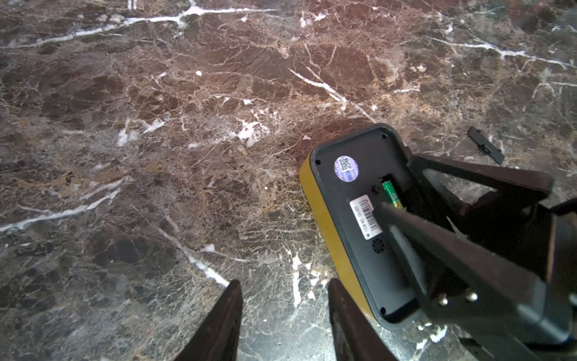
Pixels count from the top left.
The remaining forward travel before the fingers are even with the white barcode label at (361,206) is 8.2 cm.
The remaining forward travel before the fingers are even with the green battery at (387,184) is 9.8 cm.
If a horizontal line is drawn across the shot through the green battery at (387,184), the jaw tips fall below it.
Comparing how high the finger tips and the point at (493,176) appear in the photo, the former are lower.
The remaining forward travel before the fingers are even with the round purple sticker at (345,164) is 10.5 cm.
